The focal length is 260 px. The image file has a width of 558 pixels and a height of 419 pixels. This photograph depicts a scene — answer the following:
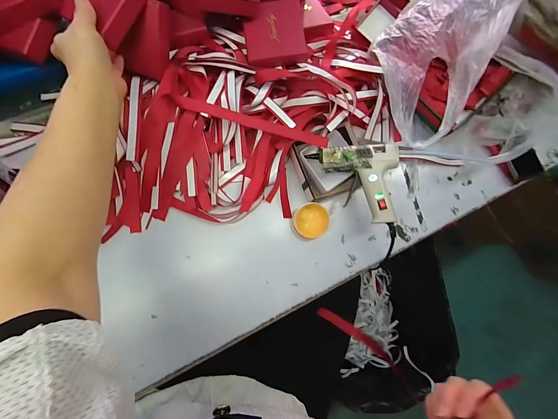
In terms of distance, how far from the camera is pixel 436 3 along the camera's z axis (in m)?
0.350

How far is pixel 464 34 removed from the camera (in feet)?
1.052

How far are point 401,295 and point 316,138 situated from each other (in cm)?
73.3

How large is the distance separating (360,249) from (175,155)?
1.044ft

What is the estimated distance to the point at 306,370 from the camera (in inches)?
17.93

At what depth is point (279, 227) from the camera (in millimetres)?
404

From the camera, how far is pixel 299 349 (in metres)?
0.468

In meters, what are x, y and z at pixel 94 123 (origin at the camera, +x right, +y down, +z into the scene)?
(-0.179, -0.084, 0.249)

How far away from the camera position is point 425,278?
2.520ft

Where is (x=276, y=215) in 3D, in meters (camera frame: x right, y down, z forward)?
(-0.004, 0.010, 0.406)

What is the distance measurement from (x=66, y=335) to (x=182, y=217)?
0.235m

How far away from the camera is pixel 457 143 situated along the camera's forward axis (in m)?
0.425

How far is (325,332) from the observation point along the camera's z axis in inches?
19.45

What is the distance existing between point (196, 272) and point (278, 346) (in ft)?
0.716

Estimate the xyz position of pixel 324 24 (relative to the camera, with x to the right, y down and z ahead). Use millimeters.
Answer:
(77, -311, 432)

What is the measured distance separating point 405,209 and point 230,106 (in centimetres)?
32.7

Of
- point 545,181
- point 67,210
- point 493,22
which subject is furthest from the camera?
point 545,181

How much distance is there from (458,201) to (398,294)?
0.553m

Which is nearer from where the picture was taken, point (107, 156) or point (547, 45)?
point (107, 156)

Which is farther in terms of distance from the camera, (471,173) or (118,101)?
(471,173)

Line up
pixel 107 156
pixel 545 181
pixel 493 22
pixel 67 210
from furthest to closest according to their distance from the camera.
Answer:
pixel 545 181, pixel 493 22, pixel 107 156, pixel 67 210

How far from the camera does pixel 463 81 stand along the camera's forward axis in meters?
0.320

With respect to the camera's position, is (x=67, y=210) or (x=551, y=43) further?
(x=551, y=43)
